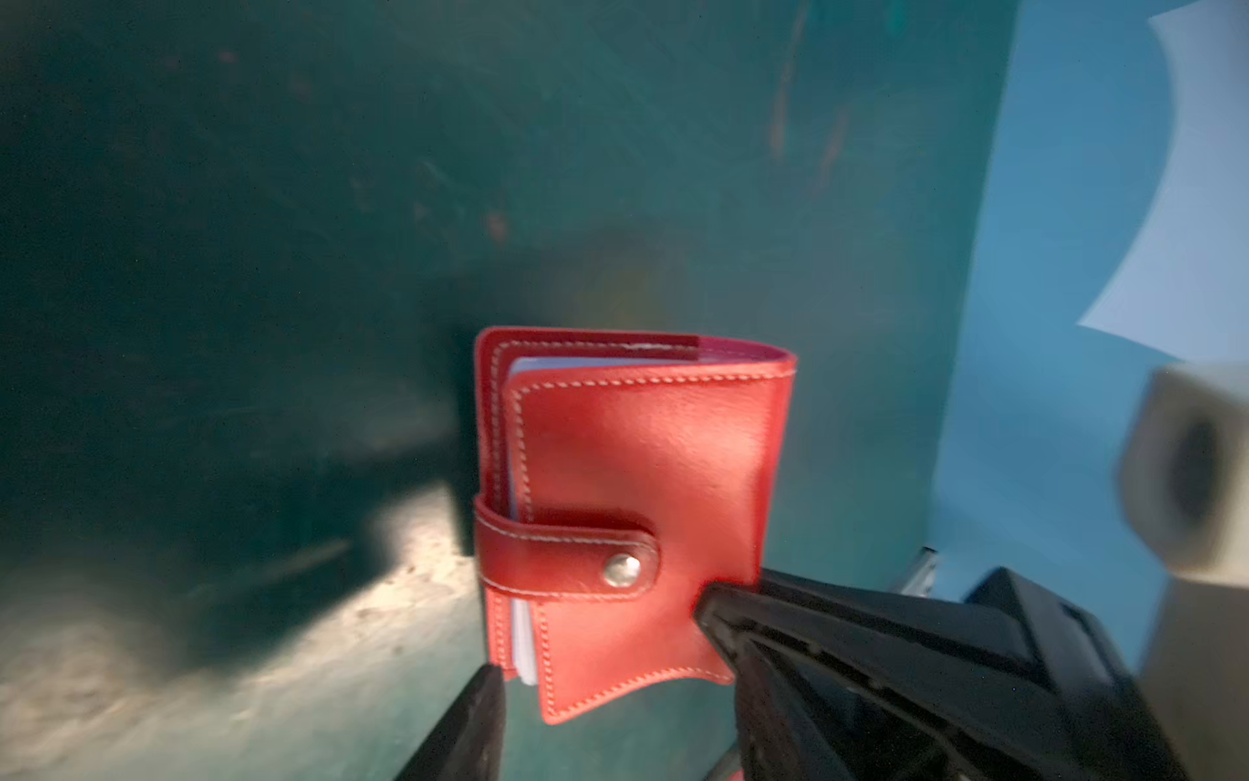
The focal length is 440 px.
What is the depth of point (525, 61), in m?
0.109
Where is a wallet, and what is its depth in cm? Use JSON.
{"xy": [631, 429], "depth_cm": 10.2}
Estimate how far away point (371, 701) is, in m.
0.113
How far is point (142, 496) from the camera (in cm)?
8.0
